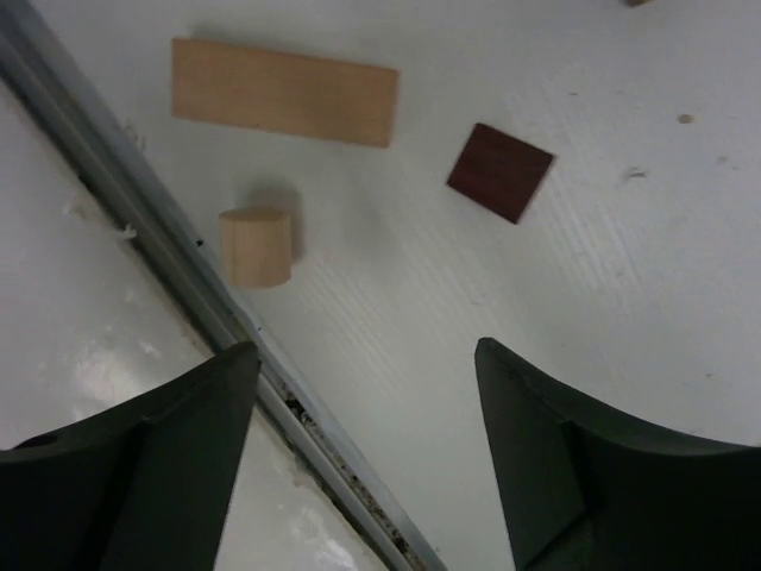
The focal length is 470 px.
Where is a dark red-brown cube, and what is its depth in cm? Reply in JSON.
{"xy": [497, 171], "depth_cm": 18.9}
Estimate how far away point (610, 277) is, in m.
0.214
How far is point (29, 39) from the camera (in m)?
0.194
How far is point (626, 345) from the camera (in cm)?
22.5
